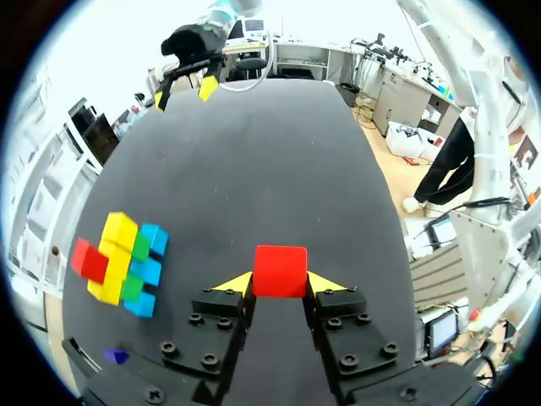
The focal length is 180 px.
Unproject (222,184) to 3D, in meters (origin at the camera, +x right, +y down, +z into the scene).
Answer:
(-0.085, -0.034, 0.260)

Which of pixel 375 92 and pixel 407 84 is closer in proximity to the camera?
pixel 407 84

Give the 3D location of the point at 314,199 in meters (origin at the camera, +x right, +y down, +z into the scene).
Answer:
(0.049, -0.011, 0.244)

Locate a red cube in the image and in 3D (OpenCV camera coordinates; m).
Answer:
(281, 271), at (0.001, 0.036, 0.095)

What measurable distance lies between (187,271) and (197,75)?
2137 mm

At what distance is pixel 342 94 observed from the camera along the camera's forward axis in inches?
70.53

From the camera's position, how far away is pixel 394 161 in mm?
1403

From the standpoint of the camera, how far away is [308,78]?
1.982 meters

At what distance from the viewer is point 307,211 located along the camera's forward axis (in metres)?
0.233

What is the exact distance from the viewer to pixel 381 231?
8.47 inches

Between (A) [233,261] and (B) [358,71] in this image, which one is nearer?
(A) [233,261]

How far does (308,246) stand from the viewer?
0.208 metres

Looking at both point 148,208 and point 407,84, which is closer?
point 148,208

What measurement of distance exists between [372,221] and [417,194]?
1264 mm

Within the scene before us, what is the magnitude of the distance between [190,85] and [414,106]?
7.705 feet

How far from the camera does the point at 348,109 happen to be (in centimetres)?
39.1

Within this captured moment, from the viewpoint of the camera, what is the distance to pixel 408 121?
1328 mm

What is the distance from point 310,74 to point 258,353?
2851 mm
